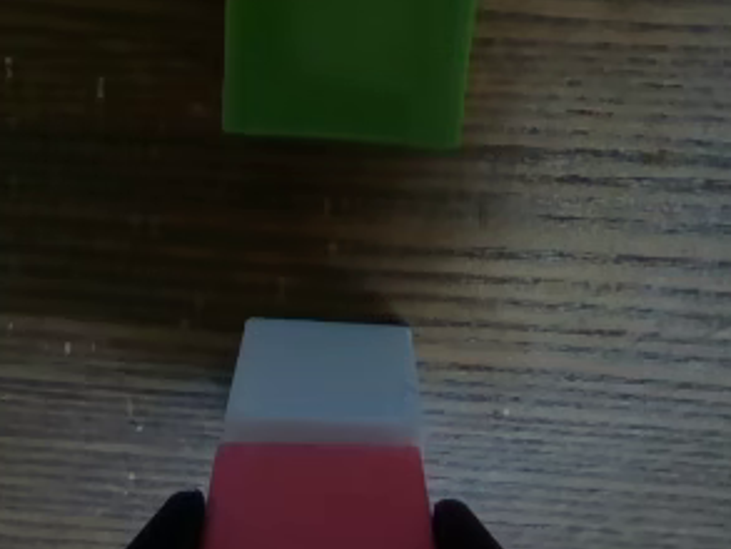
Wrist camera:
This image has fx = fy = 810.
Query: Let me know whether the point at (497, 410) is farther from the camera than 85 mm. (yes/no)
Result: yes
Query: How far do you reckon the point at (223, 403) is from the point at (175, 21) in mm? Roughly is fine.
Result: 61 mm
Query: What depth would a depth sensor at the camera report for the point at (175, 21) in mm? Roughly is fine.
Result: 107 mm
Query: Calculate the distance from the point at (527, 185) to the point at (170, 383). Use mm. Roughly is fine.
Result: 64 mm
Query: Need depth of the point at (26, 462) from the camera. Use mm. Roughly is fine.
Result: 136 mm
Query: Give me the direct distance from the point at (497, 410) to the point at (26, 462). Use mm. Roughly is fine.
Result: 81 mm
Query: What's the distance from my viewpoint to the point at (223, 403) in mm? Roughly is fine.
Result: 132 mm
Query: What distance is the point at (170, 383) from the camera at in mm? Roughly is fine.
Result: 130 mm
